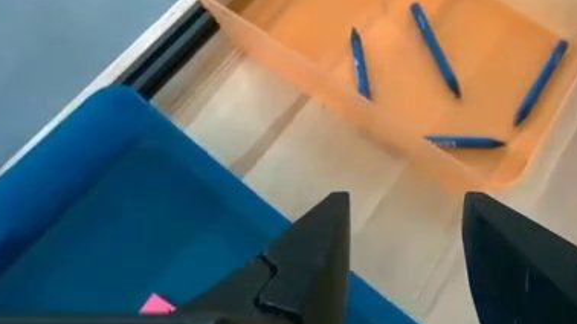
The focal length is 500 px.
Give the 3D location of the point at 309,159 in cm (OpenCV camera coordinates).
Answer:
(1.6, -0.2, 36.3)

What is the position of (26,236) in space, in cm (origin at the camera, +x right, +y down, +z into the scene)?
(-16.6, 4.7, 35.1)

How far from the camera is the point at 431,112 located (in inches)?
14.35

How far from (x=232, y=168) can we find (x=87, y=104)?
4.01 inches

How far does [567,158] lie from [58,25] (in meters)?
1.40

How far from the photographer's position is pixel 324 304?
0.07 m

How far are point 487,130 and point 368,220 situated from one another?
0.11 meters

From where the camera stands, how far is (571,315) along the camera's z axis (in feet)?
0.19

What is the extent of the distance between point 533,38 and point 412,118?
5.02 inches

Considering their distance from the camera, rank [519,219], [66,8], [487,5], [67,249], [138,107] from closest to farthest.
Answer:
[519,219], [138,107], [67,249], [487,5], [66,8]

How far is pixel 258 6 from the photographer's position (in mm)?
407

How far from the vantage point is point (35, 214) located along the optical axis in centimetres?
34.6

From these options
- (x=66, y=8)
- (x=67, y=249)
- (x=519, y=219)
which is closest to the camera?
(x=519, y=219)

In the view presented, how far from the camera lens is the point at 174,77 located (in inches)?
15.51

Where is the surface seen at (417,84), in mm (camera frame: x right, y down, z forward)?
(101, -60, 373)

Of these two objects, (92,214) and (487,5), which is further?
(487,5)

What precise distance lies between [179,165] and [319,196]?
10.2cm

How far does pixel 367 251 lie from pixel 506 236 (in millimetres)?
263

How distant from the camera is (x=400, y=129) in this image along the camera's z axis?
0.31 meters

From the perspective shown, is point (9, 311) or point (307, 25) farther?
point (307, 25)

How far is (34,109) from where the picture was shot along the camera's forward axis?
134.4 centimetres

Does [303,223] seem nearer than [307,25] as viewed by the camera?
Yes

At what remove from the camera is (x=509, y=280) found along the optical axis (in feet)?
0.25
